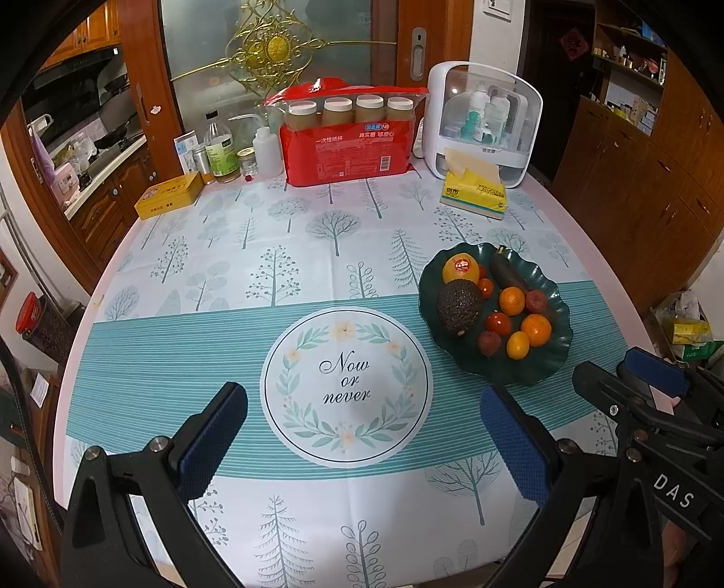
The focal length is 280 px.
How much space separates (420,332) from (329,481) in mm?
214

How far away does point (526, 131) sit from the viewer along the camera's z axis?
0.463 m

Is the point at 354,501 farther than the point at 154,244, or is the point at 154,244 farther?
the point at 154,244

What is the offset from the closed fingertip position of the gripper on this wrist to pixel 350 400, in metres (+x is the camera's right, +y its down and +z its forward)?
(-0.011, 0.071, 0.172)

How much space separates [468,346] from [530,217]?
0.401 meters

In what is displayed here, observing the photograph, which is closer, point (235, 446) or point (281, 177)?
point (235, 446)

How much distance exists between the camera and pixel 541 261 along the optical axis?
1.436 ft

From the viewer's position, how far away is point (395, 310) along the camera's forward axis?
375 millimetres

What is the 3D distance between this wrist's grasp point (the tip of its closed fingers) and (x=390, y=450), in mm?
184

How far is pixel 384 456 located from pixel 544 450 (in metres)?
0.235

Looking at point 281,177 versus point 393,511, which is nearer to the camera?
point 393,511

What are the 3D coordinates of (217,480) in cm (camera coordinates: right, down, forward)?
(-16.0, 19.5, 23.7)

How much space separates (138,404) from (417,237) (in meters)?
0.519

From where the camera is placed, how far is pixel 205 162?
1.866 ft

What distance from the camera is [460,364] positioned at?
0.986 ft

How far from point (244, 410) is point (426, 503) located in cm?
23.6

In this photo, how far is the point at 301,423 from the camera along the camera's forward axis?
0.285 m

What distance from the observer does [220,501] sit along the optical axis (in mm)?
223

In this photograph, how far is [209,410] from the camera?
0.277 feet

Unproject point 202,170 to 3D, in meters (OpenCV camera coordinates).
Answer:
(-0.421, -0.361, 0.588)

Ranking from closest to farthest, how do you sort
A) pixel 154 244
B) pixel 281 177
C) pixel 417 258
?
pixel 417 258
pixel 154 244
pixel 281 177

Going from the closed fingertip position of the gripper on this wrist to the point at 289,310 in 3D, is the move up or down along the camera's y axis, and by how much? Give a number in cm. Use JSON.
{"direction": "up", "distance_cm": 2.8}

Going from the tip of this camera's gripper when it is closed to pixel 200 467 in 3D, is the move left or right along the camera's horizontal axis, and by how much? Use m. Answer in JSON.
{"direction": "left", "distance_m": 0.051}

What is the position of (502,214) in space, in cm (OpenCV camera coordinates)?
(28.8, -18.7, 48.9)

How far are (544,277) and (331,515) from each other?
44.6cm

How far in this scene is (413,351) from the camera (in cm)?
33.8

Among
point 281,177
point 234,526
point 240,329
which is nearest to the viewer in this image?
point 234,526
